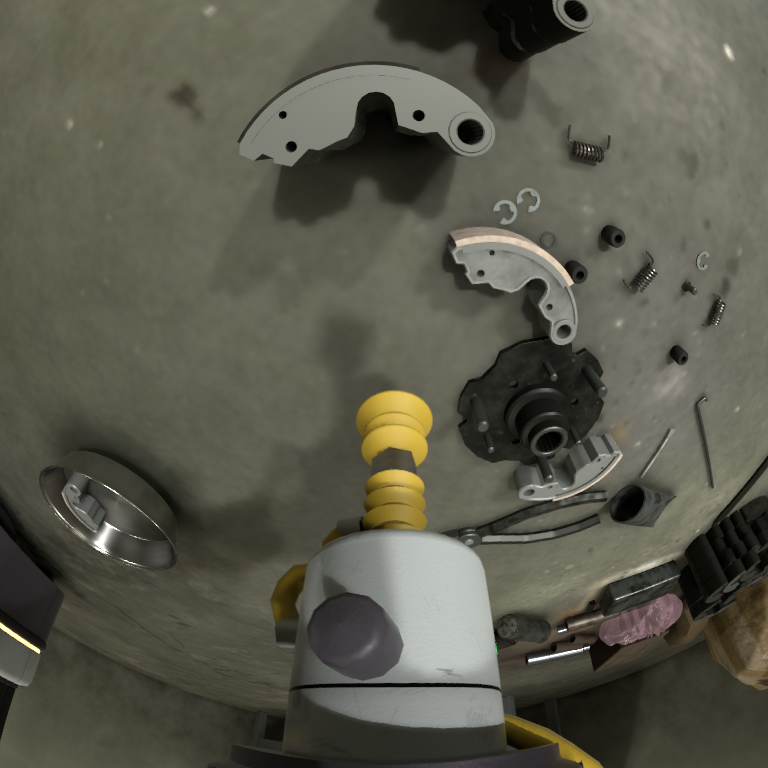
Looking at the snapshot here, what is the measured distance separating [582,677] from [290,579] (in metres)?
1.376

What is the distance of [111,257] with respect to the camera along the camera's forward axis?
17.3cm

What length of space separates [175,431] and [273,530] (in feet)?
0.414

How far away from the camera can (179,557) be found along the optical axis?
1.178 feet

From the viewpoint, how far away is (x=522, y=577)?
363mm

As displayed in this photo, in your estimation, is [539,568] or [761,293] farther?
[539,568]

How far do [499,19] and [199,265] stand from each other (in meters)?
0.186

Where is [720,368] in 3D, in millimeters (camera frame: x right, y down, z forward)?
(251, -12, 207)

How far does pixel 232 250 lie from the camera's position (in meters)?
0.175

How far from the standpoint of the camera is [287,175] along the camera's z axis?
15.4cm

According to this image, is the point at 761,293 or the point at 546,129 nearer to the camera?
the point at 546,129

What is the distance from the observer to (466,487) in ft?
0.891

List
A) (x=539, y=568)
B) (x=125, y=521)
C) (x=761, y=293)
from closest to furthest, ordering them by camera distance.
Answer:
1. (x=761, y=293)
2. (x=125, y=521)
3. (x=539, y=568)

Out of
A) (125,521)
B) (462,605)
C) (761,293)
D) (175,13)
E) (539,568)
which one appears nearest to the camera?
(462,605)

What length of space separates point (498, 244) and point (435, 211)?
0.112 ft

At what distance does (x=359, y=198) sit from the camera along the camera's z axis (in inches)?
6.35

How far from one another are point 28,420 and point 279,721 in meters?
2.338

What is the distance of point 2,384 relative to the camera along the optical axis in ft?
0.743

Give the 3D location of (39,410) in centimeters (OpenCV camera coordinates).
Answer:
(-30.6, 2.4, 24.2)

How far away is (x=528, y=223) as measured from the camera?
0.165 meters

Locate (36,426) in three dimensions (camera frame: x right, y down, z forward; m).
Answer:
(-0.327, 0.040, 0.253)

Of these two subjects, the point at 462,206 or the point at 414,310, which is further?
the point at 414,310

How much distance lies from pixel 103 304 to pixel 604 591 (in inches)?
24.30
